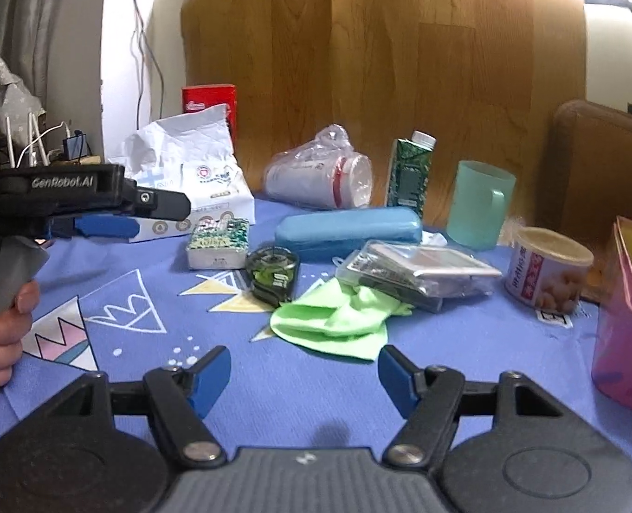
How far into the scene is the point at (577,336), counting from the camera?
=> Approximately 21.9 centimeters.
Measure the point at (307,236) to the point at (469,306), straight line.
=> My estimate is 15.9 centimeters.
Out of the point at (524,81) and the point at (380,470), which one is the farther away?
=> Farther: the point at (524,81)
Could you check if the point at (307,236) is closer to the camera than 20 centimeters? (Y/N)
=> N
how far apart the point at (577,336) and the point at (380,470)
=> Best guess: 26.5 centimeters.
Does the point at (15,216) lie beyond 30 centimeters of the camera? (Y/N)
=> N
